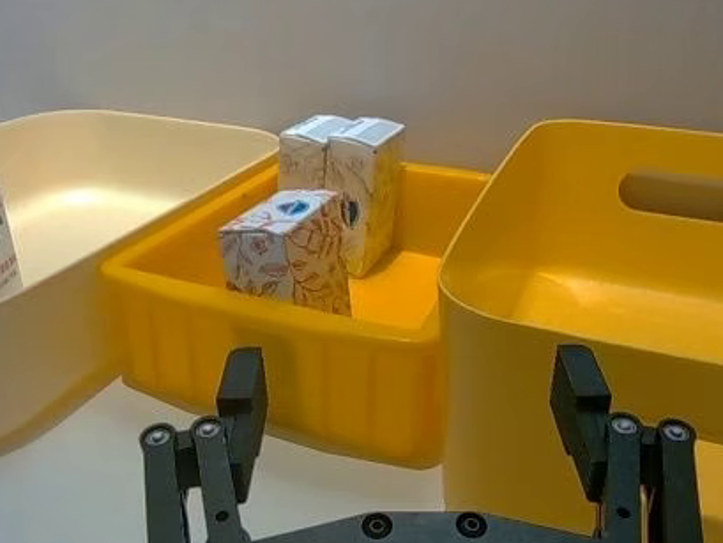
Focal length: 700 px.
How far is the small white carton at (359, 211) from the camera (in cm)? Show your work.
True size: about 10.9 cm
Edge pixels: (354, 274), (368, 119)
Size in the image = sqrt((368 - 354)^2 + (274 - 119)^2) = 156 px
Depth = focal length * true size / size in the image = 700 * 10.9 / 156 = 48.9 cm
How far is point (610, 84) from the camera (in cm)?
46.5
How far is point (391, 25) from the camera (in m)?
0.503
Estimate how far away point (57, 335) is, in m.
0.337
